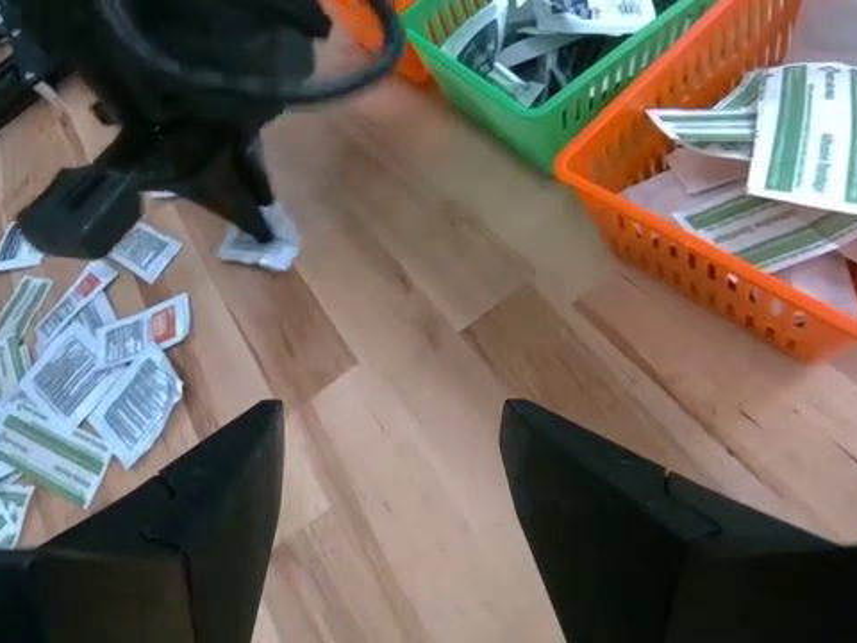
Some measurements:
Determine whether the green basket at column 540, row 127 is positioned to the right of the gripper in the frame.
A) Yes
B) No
A
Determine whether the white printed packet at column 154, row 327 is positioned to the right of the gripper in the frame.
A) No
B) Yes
A
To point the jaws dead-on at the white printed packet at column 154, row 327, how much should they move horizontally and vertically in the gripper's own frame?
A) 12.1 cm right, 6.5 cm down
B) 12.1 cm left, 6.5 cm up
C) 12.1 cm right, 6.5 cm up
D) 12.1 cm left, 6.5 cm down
D
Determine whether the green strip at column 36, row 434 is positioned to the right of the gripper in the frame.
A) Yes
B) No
B
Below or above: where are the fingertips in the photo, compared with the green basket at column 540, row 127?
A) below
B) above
A
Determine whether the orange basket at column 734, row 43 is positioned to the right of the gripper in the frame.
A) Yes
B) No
A
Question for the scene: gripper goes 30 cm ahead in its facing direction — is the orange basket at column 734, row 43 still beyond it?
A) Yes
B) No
B
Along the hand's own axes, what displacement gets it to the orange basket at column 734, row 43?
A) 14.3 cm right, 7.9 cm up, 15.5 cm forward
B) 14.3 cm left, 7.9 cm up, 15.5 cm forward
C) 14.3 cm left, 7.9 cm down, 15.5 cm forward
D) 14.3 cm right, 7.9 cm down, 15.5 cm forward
A
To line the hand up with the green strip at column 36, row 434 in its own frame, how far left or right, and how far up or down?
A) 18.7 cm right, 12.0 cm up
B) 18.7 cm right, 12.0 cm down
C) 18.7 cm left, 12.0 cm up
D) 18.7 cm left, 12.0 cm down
D
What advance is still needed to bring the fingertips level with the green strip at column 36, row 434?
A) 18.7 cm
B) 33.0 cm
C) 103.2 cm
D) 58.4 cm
A
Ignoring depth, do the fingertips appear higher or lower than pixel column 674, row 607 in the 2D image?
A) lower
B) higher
B
